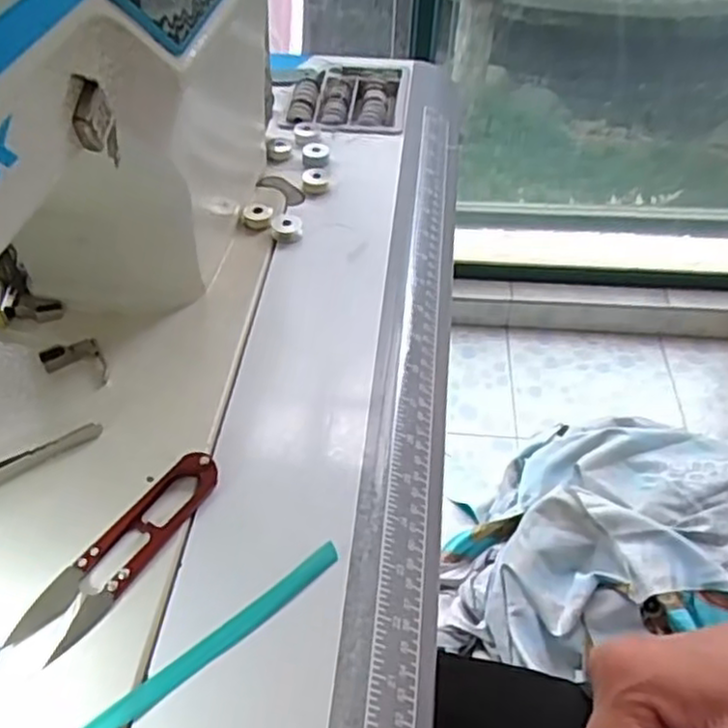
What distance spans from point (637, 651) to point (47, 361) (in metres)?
0.319

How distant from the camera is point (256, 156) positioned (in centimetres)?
55.2

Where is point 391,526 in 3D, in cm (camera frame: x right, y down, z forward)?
(1.2, 7.7, 33.6)

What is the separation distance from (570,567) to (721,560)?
0.191m

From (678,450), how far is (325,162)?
87.2 centimetres

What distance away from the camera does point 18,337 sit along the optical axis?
0.402 metres

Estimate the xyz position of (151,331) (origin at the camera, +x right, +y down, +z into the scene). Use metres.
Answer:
(-0.127, -0.019, 0.417)

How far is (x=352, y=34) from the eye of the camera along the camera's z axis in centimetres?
128.8

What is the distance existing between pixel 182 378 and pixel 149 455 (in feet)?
0.197

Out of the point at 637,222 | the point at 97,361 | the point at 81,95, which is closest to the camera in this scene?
the point at 81,95

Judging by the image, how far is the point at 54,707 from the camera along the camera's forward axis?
263 mm

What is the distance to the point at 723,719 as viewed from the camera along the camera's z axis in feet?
0.868

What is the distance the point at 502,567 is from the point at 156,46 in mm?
899

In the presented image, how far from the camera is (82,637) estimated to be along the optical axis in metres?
0.282

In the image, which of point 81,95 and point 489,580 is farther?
point 489,580

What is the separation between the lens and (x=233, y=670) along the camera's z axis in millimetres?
279

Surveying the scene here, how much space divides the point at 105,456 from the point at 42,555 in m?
0.062

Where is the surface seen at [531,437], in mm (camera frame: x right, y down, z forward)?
(298, 138, 1350)

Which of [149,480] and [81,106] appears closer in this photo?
[81,106]

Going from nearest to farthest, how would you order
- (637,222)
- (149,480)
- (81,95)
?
1. (81,95)
2. (149,480)
3. (637,222)

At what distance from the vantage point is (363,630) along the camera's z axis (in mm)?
296

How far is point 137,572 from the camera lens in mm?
302

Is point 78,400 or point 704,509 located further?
point 704,509
